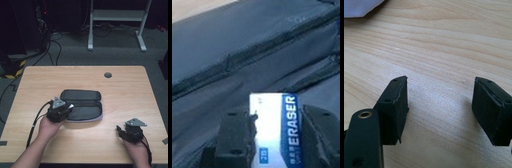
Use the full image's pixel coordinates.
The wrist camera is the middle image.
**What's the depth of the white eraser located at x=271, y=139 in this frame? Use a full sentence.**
The white eraser located at x=271, y=139 appears at a camera distance of 10.4 centimeters.

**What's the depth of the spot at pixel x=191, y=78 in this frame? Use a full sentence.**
The spot at pixel x=191, y=78 appears at a camera distance of 17.1 centimeters.

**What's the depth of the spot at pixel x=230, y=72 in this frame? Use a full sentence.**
The spot at pixel x=230, y=72 appears at a camera distance of 18.4 centimeters.

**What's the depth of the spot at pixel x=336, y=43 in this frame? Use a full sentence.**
The spot at pixel x=336, y=43 appears at a camera distance of 23.0 centimeters.

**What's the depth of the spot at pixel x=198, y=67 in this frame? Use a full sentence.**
The spot at pixel x=198, y=67 appears at a camera distance of 17.7 centimeters.

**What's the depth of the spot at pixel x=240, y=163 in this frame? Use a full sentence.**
The spot at pixel x=240, y=163 appears at a camera distance of 7.5 centimeters.

